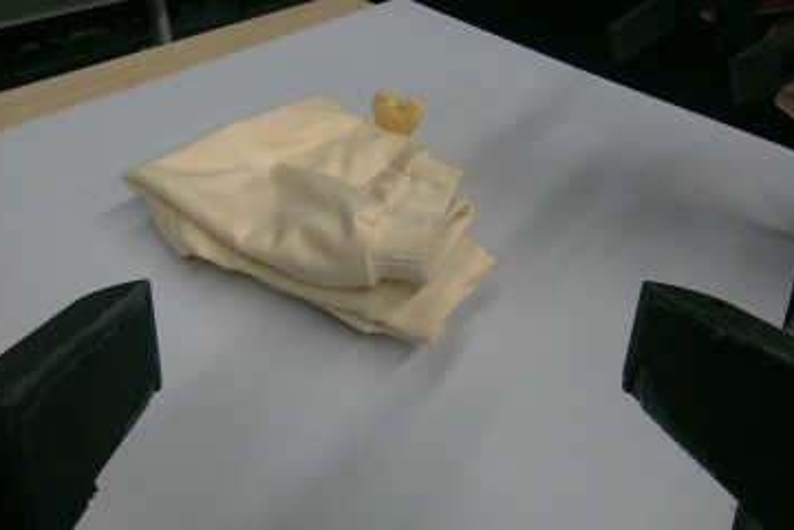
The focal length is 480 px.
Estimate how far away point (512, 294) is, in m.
0.301
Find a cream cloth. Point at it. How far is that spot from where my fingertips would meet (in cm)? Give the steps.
Where the fingertips would meet: pixel (389, 297), depth: about 11.4 cm
Cream cloth: pixel (305, 197), depth: about 26.2 cm
Forward = object depth - fingertip depth = 26.2 - 11.4 = 14.8 cm
Right of the fingertips: about -3.3 cm
Down from the fingertips: about -4.4 cm
Distance = sqrt(forward^2 + right^2 + down^2) = sqrt(14.8^2 + (-3.3)^2 + (-4.4)^2) = 15.8 cm
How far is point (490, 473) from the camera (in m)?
0.224
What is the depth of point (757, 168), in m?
0.429
